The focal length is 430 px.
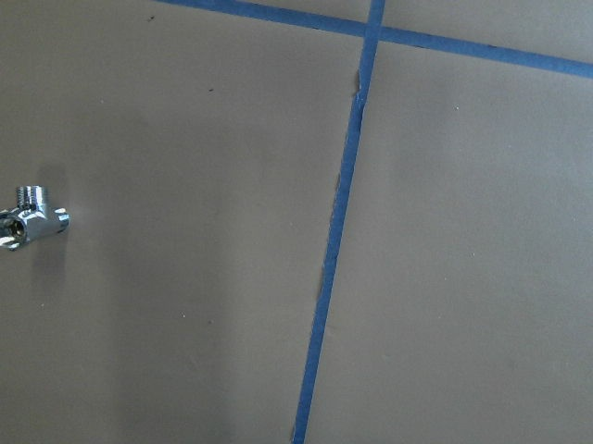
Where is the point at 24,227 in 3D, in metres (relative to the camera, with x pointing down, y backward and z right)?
(0.004, -0.276, -0.176)

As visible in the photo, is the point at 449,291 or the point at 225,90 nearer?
the point at 225,90

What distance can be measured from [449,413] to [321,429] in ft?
0.35

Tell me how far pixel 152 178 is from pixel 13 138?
107 millimetres

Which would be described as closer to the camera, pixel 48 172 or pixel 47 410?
pixel 48 172

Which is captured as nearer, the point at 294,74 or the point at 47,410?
the point at 294,74

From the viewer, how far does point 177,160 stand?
0.32 metres

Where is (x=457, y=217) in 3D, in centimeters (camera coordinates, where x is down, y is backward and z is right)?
(-0.2, -33.1, 12.3)

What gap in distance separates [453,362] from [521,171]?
160mm

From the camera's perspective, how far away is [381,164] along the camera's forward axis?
0.33m

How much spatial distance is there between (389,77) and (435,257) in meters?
0.14

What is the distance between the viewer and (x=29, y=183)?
0.32 m

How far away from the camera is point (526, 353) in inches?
13.63

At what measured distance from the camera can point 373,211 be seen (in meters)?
0.33

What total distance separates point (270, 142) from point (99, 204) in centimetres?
13.8

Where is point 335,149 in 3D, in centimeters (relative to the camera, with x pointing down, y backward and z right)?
(-5.4, -32.3, 2.9)

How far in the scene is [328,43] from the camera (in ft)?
1.03

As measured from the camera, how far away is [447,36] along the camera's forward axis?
31.4 centimetres

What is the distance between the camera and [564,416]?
0.35 m

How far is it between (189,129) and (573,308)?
0.33 meters

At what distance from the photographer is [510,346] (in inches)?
13.59
